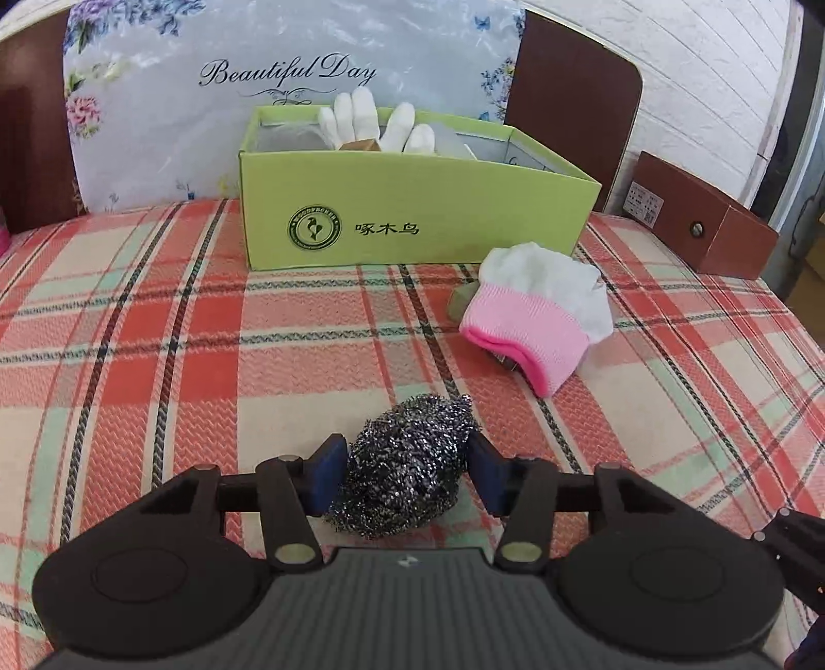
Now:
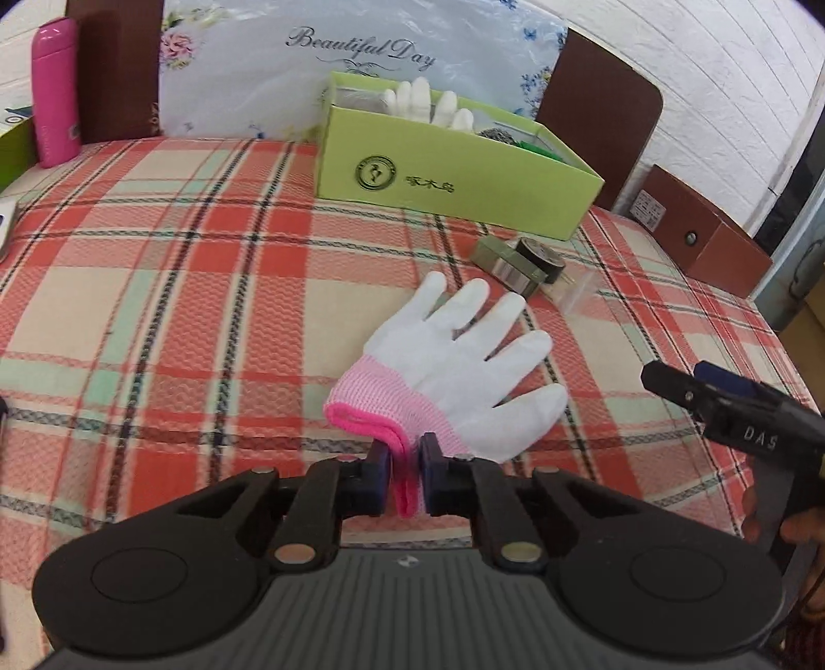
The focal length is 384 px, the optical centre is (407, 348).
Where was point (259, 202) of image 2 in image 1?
[180, 292]
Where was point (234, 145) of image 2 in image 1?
[160, 215]
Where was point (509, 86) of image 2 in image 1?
[468, 88]
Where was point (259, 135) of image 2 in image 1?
[189, 196]
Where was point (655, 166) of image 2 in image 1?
[643, 153]
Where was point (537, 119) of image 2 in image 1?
[506, 121]
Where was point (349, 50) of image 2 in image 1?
[272, 78]
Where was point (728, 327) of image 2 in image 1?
[749, 321]
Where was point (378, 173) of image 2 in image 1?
[317, 228]
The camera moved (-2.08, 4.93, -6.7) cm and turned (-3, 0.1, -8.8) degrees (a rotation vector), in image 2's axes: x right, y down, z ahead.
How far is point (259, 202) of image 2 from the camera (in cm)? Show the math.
Match in image 1: (180, 292)
Lens distortion: too large to triangulate
Depth by eye ≈ 28.9 cm
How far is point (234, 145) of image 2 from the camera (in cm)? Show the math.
Match in image 1: (160, 215)
Lens distortion: too large to triangulate
Depth by eye ≈ 35.8 cm
